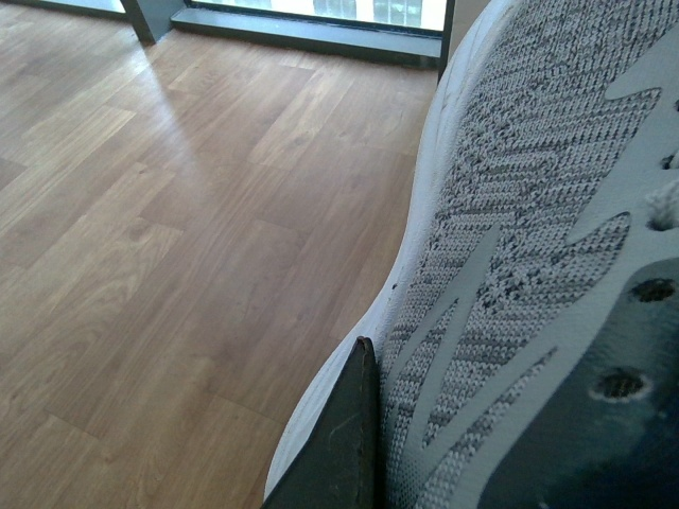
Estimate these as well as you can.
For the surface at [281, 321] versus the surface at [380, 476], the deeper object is the surface at [281, 321].
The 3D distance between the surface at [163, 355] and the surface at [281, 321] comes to 18.5 cm.
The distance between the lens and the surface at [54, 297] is 72.7 cm.
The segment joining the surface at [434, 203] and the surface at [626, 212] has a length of 4.8 cm.
